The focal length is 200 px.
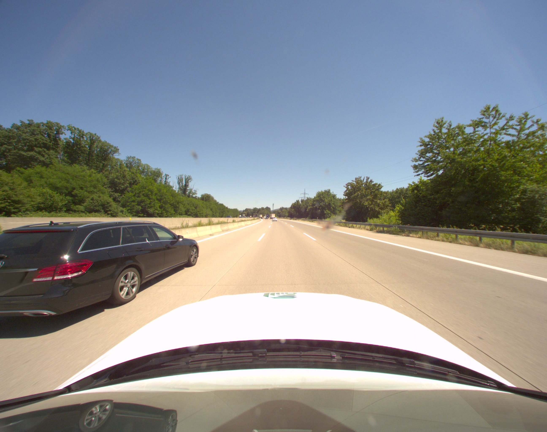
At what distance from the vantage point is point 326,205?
65.8 meters

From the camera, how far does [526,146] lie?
522 inches

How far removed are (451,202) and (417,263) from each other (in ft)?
44.4

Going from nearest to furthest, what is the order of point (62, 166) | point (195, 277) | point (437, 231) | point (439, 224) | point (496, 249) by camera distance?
point (195, 277) < point (496, 249) < point (437, 231) < point (439, 224) < point (62, 166)

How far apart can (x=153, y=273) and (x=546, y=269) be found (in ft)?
33.0

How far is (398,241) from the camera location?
1160cm

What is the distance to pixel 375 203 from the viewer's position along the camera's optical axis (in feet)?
111

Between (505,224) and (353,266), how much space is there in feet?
43.9

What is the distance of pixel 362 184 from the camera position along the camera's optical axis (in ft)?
114

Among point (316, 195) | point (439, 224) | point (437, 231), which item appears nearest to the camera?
point (437, 231)

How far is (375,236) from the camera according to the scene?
14818mm

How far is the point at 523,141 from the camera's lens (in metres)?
13.3

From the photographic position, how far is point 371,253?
8.28 metres

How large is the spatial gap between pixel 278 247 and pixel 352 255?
3.67 m

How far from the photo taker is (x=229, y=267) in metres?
6.21

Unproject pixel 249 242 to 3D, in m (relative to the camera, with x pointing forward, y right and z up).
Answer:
(12.36, -1.66, -1.68)

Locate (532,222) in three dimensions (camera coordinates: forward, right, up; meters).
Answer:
(11.54, 14.36, -0.42)

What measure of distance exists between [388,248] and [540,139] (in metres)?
14.9

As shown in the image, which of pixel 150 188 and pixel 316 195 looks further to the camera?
pixel 316 195

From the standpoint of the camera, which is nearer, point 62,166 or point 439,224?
point 439,224

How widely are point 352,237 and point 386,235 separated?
271 cm

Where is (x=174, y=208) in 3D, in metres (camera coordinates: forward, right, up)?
(58.74, -29.53, 1.75)

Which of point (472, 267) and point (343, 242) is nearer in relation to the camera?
point (472, 267)
